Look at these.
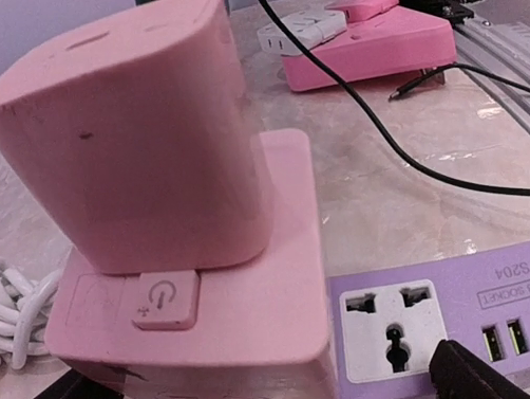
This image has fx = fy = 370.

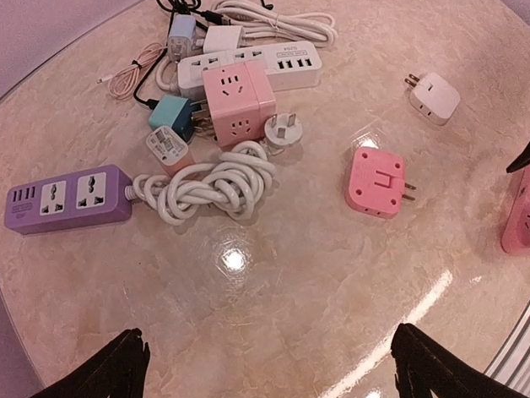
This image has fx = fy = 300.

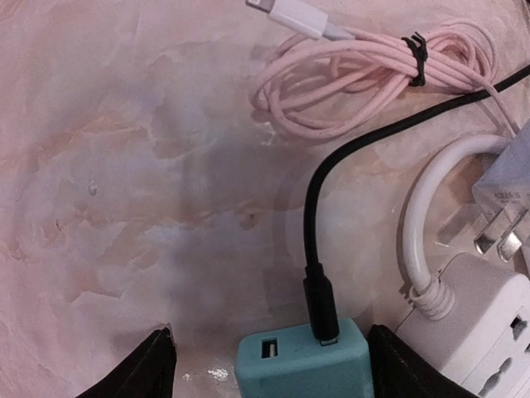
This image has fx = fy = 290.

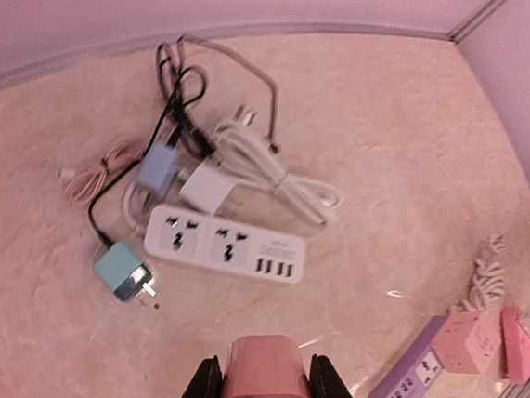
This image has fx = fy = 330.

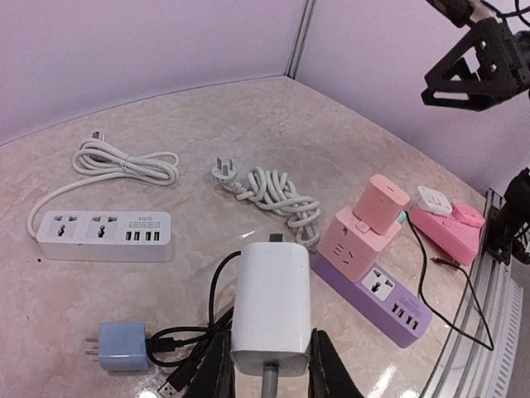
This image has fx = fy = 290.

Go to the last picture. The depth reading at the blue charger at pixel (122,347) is 20 cm.
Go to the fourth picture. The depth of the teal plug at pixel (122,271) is 29 cm.
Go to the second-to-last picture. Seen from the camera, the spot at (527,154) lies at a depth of 63 cm.
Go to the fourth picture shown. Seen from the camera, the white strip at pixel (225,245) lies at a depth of 33 cm.
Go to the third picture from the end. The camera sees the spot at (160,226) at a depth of 9 cm.
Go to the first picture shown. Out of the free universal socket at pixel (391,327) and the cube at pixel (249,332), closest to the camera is the cube.
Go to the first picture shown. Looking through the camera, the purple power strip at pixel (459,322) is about 11 cm away.
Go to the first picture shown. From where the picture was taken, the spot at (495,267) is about 12 cm away.
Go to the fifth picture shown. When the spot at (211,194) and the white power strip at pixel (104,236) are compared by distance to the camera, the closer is the white power strip at pixel (104,236).
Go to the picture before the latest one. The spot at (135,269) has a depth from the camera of 30 cm.
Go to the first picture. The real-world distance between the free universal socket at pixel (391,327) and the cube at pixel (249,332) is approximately 7 cm.
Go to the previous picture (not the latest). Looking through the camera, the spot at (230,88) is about 44 cm away.
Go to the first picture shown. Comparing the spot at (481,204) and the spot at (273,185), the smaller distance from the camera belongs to the spot at (273,185).
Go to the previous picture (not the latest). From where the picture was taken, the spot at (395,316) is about 40 cm away.
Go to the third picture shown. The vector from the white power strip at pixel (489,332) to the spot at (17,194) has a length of 18 cm.
